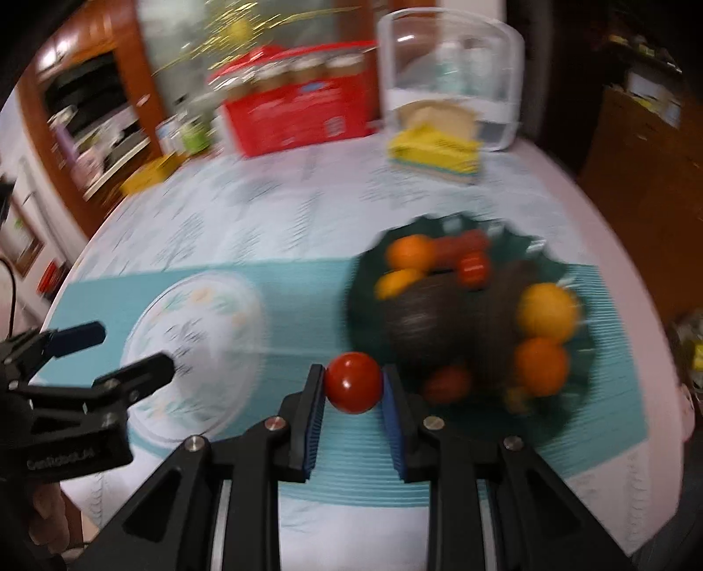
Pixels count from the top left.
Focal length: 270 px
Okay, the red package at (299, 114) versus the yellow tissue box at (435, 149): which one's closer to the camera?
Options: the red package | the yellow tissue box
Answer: the yellow tissue box
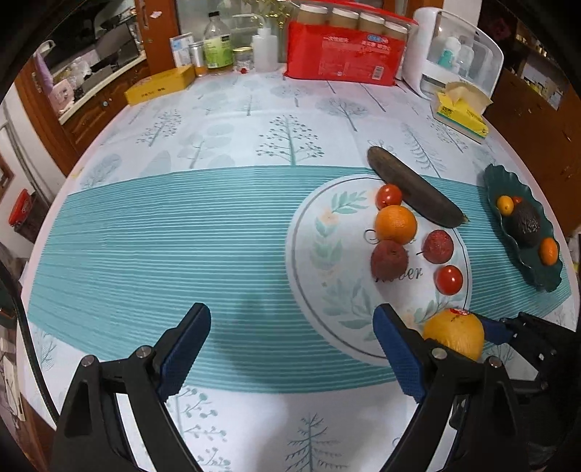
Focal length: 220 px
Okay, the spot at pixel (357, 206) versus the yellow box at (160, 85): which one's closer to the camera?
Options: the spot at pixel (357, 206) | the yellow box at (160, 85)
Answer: the spot at pixel (357, 206)
